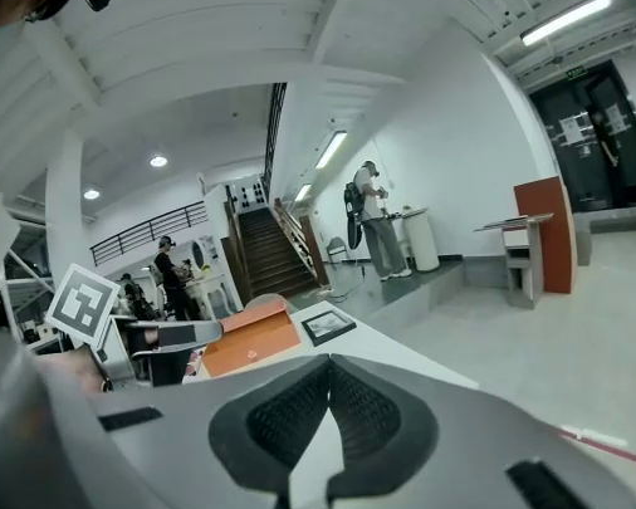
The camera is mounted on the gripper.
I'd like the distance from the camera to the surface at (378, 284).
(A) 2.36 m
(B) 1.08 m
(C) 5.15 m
A
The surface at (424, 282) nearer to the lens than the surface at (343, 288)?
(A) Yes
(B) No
A
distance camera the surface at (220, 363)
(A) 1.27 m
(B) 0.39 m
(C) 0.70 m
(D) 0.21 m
B
